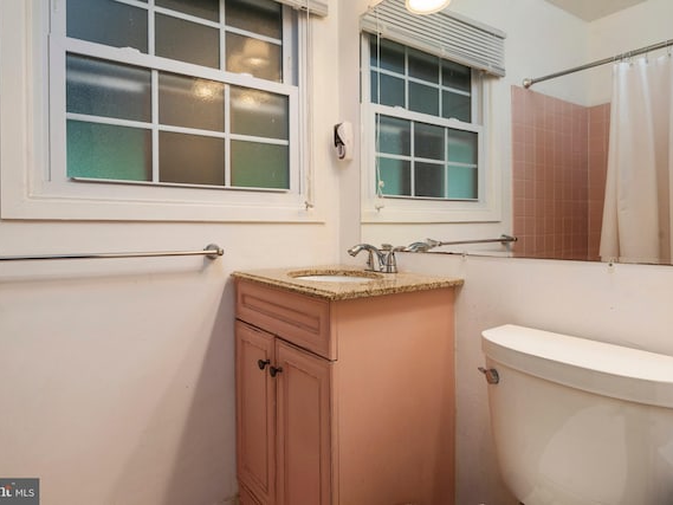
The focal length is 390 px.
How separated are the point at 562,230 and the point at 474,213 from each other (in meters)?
0.30

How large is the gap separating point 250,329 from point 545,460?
931 mm

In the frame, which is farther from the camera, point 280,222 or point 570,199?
point 280,222

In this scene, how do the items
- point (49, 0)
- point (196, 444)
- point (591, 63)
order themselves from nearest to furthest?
point (591, 63)
point (49, 0)
point (196, 444)

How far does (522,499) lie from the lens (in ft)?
2.85

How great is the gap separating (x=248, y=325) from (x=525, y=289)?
0.89 meters

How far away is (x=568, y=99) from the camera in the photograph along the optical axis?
3.38 ft

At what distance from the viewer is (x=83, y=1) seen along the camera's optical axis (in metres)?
1.22

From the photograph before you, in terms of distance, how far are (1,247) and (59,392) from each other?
1.52ft

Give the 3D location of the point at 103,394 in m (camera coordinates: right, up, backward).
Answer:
(-0.76, -0.46, -1.26)

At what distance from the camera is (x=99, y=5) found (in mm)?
1246

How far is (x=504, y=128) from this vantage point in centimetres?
120

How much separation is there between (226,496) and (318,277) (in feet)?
2.94

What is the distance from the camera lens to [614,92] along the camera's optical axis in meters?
0.95

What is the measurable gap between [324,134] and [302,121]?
11cm

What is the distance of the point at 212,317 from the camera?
1.44 meters

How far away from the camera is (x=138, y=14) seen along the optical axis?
4.28ft

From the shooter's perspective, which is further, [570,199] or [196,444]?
[196,444]

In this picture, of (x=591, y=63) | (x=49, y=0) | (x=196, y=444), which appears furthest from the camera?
(x=196, y=444)

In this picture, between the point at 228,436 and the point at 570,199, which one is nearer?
the point at 570,199

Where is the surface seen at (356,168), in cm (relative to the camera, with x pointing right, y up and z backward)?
(8, 35, -160)

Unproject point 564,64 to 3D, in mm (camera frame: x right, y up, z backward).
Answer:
(603, 497, -1027)

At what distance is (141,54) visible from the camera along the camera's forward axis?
1297 mm
